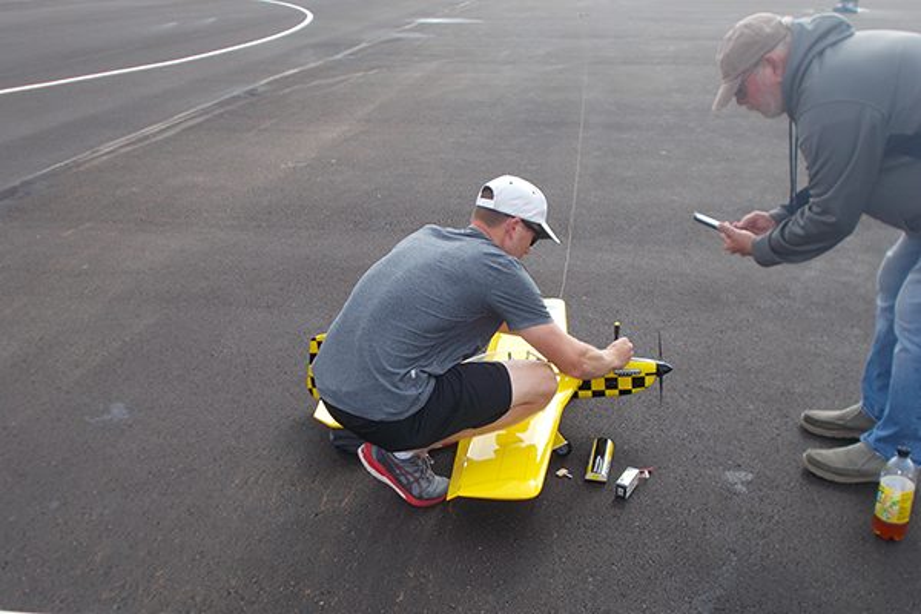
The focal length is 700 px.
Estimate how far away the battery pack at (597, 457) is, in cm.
328.8
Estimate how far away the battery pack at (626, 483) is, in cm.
311.5
